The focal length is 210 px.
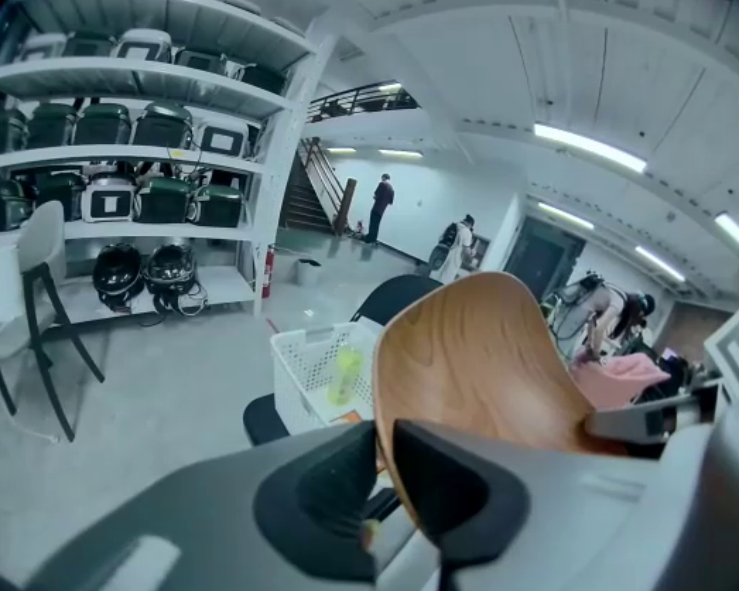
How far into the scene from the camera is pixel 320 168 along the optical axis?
5.024 m

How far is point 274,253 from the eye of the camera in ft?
6.675

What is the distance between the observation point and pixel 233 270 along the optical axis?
1.670 metres

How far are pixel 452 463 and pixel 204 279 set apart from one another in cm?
186.4

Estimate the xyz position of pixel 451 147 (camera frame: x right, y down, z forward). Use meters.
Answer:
(1.654, -3.132, 3.842)

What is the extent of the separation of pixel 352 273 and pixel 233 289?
1.887 meters

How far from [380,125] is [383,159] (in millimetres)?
1061

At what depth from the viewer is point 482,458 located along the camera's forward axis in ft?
0.183

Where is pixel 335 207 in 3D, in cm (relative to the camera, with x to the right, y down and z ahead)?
(-78.0, -202.0, 471.1)

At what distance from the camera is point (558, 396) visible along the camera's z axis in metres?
0.142

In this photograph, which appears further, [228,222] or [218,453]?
[228,222]

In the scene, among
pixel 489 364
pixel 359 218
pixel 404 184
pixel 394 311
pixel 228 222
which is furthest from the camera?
pixel 359 218

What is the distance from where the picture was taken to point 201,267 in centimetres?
152.2

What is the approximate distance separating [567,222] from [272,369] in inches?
242.12

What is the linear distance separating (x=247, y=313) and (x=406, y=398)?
1633mm

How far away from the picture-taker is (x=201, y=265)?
5.126ft

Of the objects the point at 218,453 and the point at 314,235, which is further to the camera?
the point at 314,235

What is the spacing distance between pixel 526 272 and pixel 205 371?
699.5 centimetres

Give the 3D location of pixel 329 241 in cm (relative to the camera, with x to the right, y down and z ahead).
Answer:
(-85.3, -117.7, 453.2)

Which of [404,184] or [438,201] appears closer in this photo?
[438,201]

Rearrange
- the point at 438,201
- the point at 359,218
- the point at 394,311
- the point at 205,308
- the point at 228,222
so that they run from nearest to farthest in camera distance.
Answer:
the point at 394,311 < the point at 228,222 < the point at 205,308 < the point at 438,201 < the point at 359,218

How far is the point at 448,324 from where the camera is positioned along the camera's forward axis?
195 mm

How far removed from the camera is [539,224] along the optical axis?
4882mm
